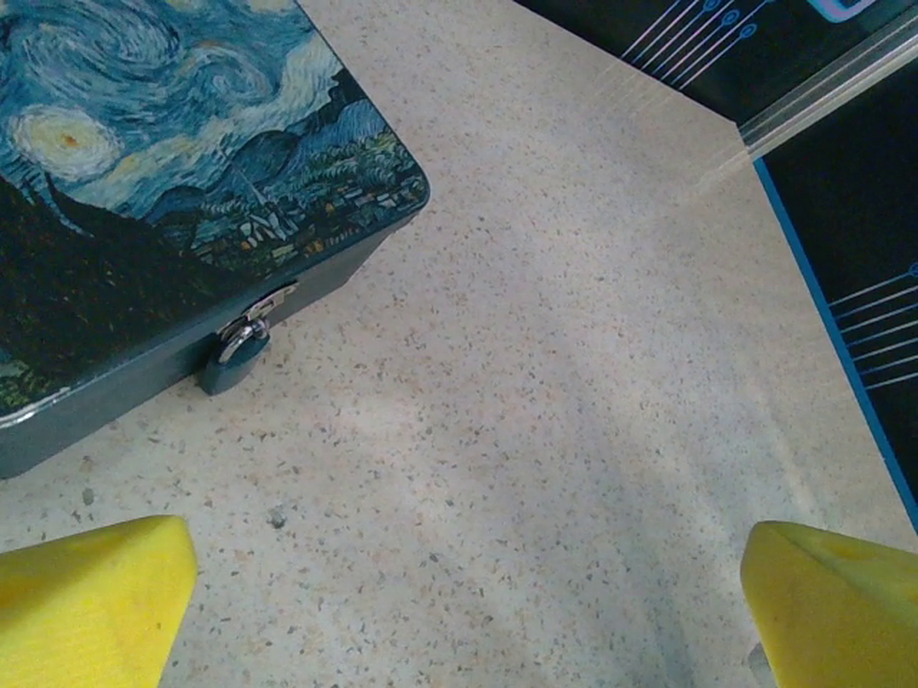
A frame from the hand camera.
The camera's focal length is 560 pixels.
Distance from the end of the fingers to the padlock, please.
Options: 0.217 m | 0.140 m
0.140 m
